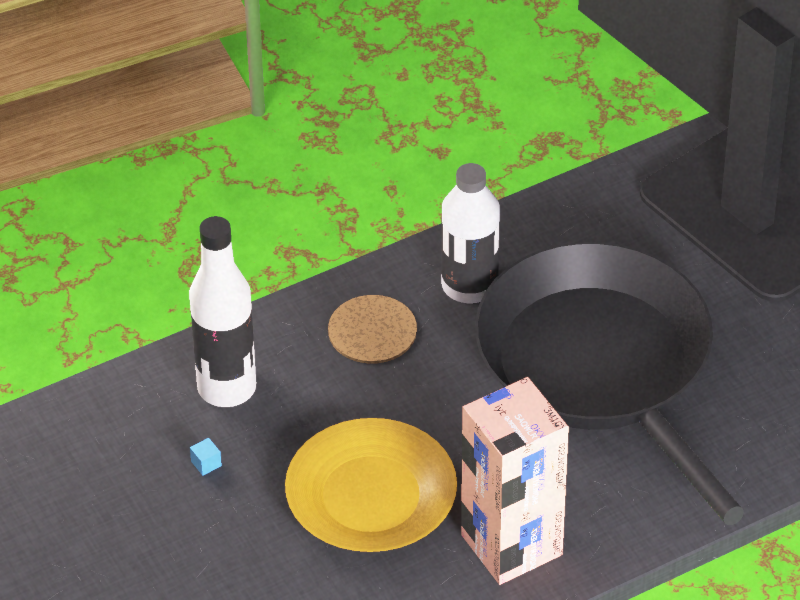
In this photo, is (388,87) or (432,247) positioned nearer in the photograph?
(432,247)

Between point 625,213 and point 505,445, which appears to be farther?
point 625,213

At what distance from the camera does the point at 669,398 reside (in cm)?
317.5

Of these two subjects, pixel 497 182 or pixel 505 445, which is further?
pixel 497 182

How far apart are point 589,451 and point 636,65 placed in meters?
1.514

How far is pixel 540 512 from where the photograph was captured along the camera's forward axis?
3030mm

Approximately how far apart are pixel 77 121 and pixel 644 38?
1.324 metres

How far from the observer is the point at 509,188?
4.450 m

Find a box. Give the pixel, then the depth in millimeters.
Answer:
(513, 480), 2969 millimeters

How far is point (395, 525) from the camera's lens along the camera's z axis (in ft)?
10.245

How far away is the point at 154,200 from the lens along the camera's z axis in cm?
444.0

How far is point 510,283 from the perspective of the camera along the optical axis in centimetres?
329.6

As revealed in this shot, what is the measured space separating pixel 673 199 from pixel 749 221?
0.290ft

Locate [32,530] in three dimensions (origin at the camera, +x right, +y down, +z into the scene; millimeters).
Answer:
(-358, 225, 3127)

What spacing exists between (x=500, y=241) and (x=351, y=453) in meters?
0.332

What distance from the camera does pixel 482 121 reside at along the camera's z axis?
4539 mm

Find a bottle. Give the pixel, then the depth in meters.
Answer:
[221,321], 3.136 meters

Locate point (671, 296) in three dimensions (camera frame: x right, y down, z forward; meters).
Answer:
(0.279, -0.004, 3.296)

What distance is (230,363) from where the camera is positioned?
3183 millimetres
